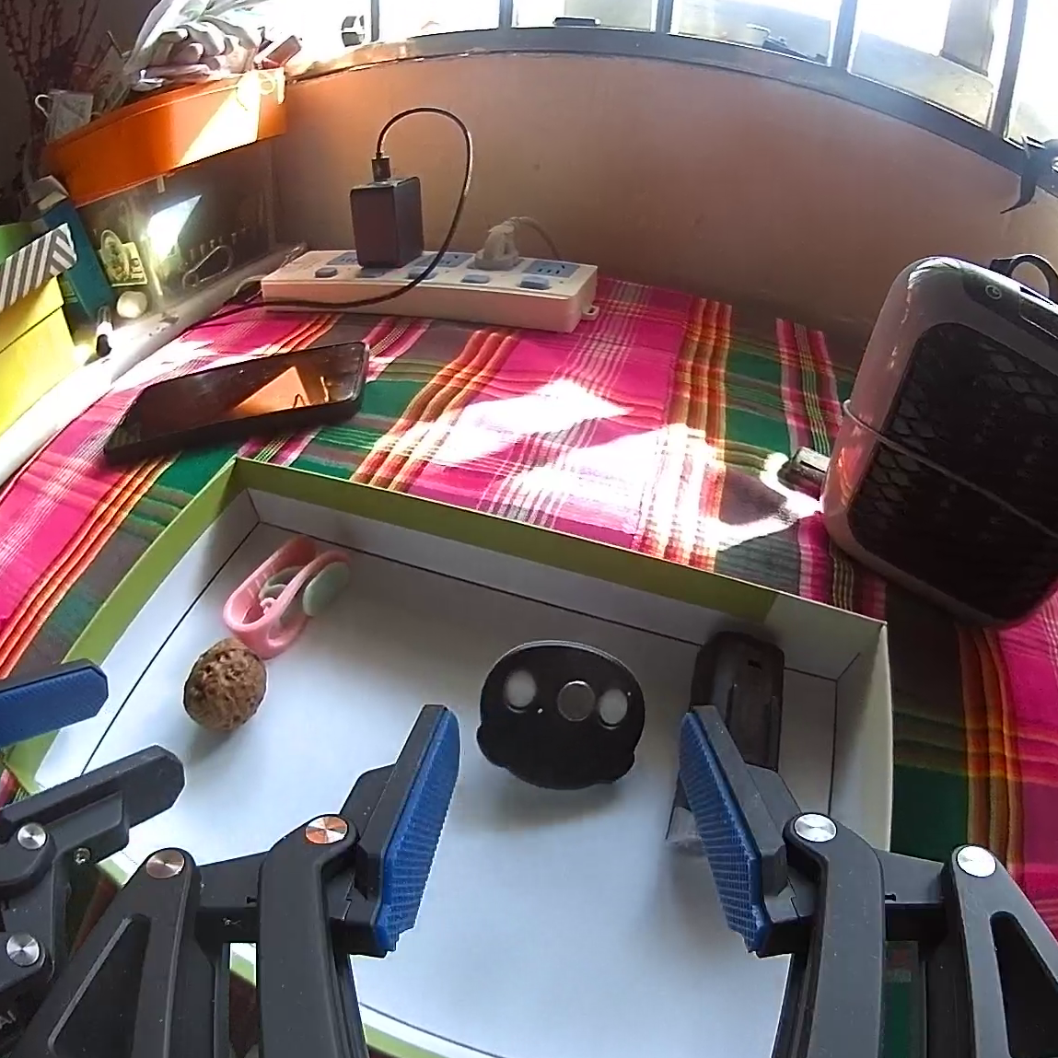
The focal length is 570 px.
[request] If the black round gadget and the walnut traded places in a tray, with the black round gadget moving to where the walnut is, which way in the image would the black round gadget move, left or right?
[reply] left
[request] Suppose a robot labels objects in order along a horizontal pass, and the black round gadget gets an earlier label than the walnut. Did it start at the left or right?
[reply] right
